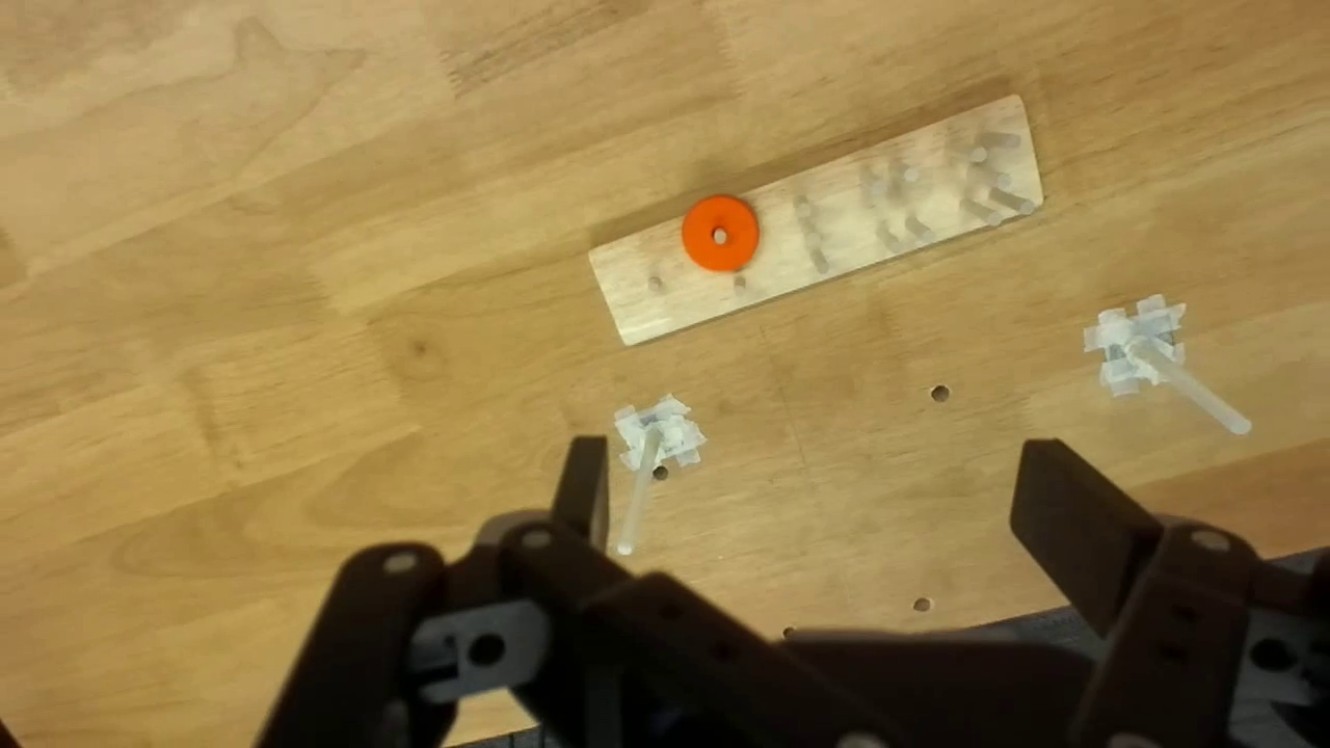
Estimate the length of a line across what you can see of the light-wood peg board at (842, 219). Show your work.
Physical span ≈ 21.7 cm
Opposite edges: (607, 305), (1033, 150)
Span in pixels = √((1033 - 607)² + (305 - 150)²) = 453 px
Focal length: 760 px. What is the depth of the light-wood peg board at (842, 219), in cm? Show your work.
Depth = focal length × physical span / span in pixels = 760 × 21.7 / 453 = 36.4 cm
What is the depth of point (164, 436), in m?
0.459
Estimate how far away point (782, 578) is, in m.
0.460
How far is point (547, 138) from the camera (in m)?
0.379
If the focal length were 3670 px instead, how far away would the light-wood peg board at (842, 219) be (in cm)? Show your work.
Depth = focal length × physical span / span in pixels = 3670 × 21.7 / 453 = 175.8 cm
